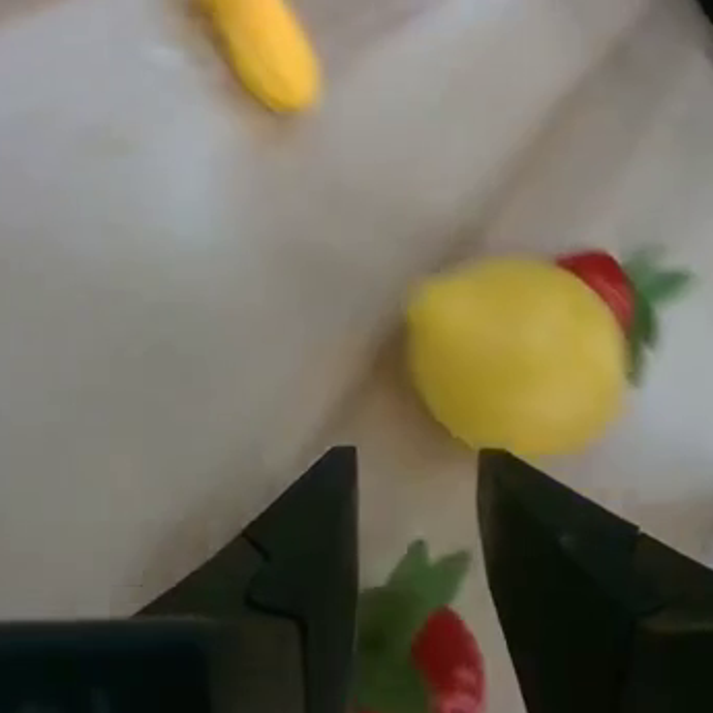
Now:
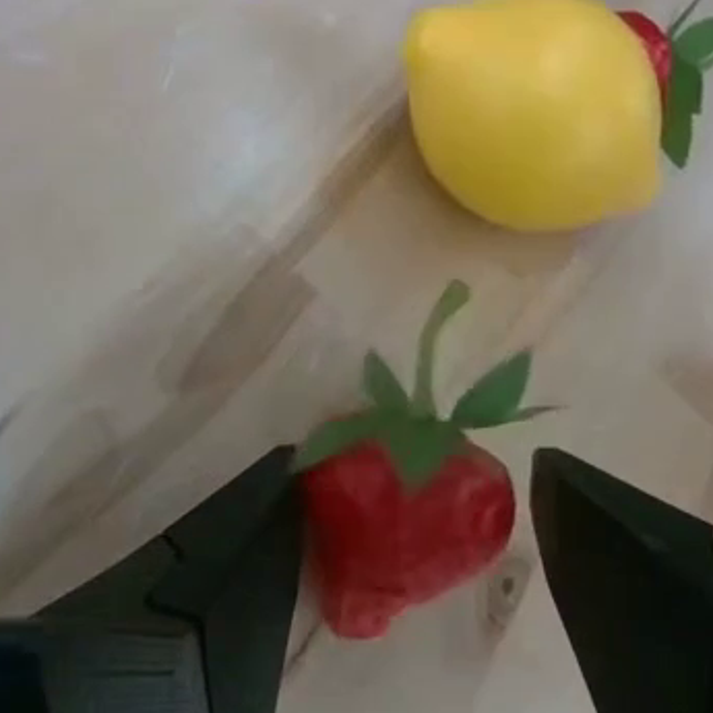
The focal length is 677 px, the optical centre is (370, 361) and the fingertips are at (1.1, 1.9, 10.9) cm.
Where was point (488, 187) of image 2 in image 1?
[478, 420]
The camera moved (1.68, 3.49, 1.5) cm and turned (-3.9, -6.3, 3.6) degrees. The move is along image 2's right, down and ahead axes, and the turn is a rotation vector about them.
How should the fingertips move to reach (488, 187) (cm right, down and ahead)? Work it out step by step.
In image 1: (478, 420)
Lens distortion: small
Without the rotation = (478, 420) rotated by (3.9, 6.3, -3.6) degrees = (558, 365)
Shift in y = 365 - 187 = 178 px
Pixels from centre = 365 - 361 = 4 px
Depth = (focal length * move down - pixels from centre * move ahead) / shift = (677 * 3.49 - 4 * 1.5) / 178 = (2362.73 - 6) / 178 = 2356.73 / 178 = 13.2 cm
Right of the camera = (x - centre x) * depth / focal length = (488 - 370) * 13.2 / 677 = 2.3 cm
Down from the camera = (y - centre y) * depth / focal length = (187 - 361) * 13.2 / 677 = -3.4 cm
From the fingertips = (right, down, depth) - fingertips = (2.3, -3.4, 13.2) - (1.1, 1.9, 10.9) = (1.2, -5.3, 2.3) cm
Would the fingertips close on that exact spot? no
